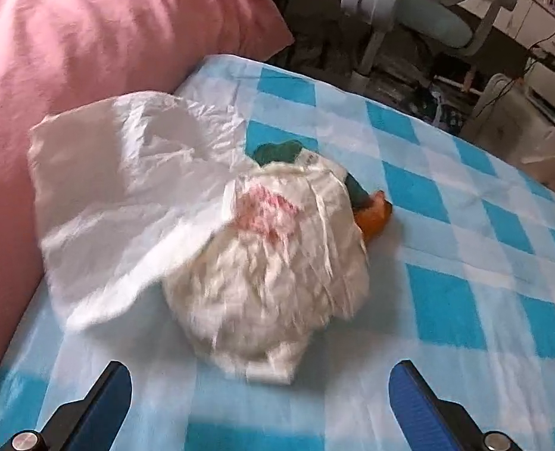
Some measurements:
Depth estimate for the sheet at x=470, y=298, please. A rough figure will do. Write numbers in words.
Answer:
Twenty-two centimetres.
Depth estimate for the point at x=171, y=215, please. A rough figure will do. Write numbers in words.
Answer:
Eighteen centimetres.
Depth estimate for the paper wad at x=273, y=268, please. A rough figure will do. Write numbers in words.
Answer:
Fourteen centimetres.
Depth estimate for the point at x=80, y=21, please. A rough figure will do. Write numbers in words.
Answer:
Twenty-four centimetres.
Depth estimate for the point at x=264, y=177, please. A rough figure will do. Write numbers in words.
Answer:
Seventeen centimetres.
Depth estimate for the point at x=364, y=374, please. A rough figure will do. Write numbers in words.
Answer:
Sixteen centimetres.
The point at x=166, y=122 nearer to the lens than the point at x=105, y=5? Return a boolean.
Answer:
True
